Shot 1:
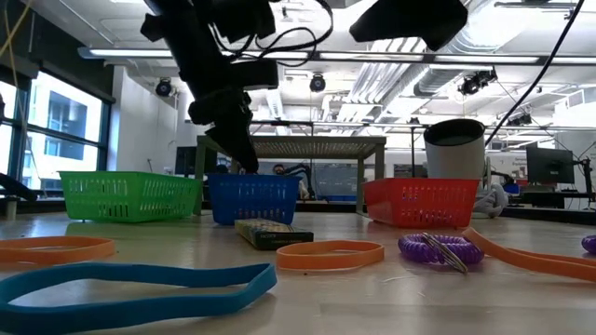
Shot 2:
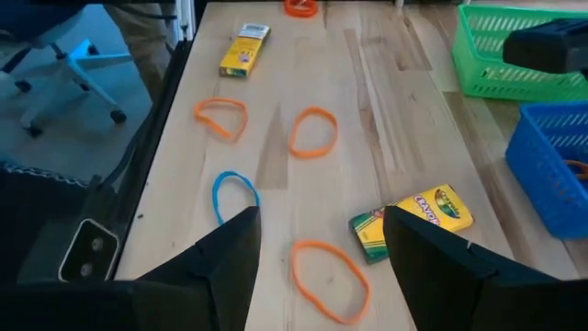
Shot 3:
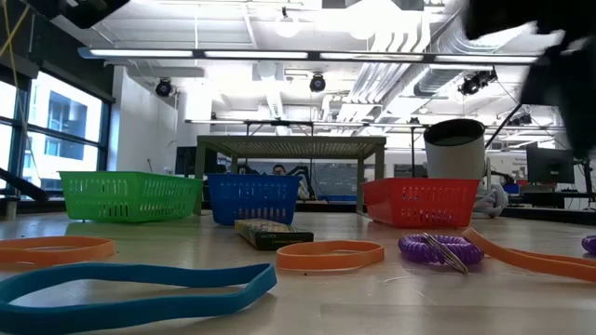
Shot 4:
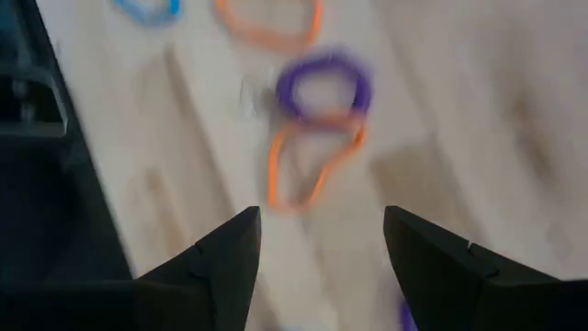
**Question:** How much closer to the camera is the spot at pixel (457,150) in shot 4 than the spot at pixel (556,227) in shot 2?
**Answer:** 3.0 inches

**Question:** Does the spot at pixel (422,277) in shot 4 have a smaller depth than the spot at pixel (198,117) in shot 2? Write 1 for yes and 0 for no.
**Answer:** 1

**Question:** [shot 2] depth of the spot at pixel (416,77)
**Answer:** 14.5 inches

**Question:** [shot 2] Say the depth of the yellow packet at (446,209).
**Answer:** 9.7 inches

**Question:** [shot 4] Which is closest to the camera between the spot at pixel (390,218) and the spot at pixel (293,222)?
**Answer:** The spot at pixel (390,218)

